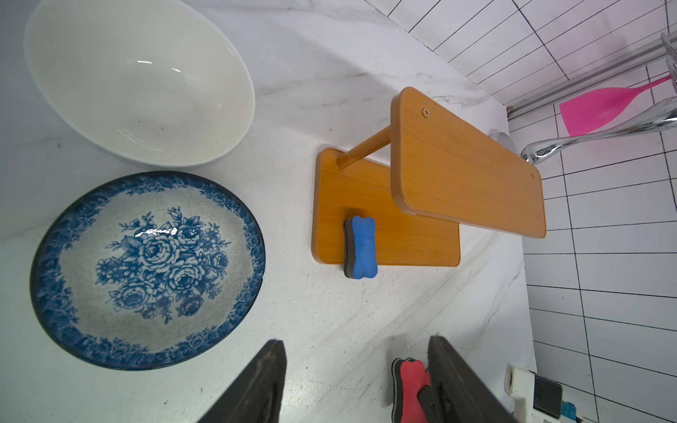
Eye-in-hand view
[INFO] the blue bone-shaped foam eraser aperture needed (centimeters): 3.6
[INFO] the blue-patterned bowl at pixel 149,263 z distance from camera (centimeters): 18.5
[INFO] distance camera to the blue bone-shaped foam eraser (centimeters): 27.8
